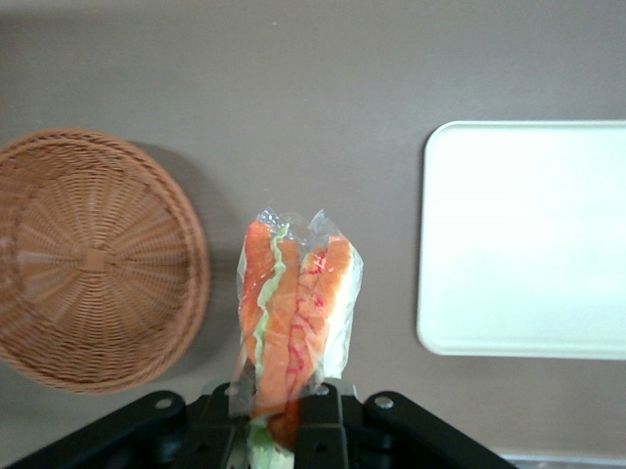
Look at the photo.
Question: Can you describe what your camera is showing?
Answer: My black gripper is at a clear-wrapped package that looks like filled bread rolls, with a round woven basket on the left and a white tray on the right, all over a plain grey surface.

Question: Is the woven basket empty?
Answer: Yes, it's empty.

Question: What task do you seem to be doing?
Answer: I seem to be picking up or moving a wrapped food package, perhaps to put it in the basket or on the tray.

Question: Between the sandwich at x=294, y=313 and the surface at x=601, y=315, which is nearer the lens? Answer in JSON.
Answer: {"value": "sandwich at x=294, y=313"}

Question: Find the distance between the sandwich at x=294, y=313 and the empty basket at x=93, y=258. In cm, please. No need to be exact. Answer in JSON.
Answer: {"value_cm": 40}

